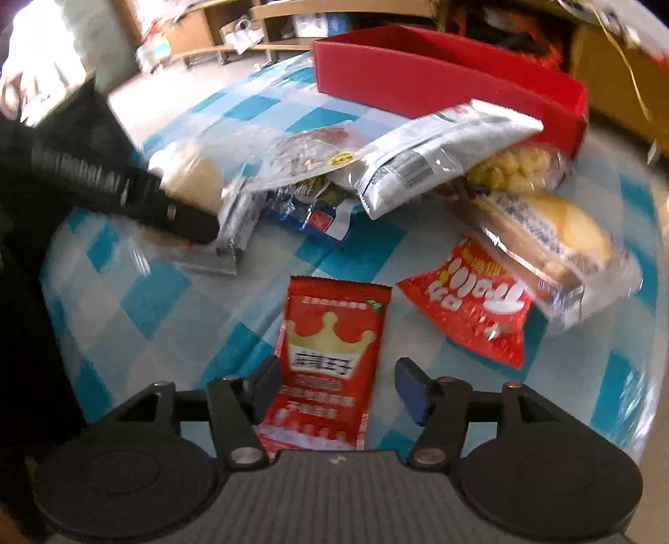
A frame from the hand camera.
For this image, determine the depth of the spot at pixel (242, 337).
About 0.187 m
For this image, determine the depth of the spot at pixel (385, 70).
About 0.245 m
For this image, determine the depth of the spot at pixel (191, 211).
About 0.119 m
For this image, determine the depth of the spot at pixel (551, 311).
About 0.128 m
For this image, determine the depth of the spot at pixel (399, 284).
About 0.168 m
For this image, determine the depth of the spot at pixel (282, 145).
About 0.233 m
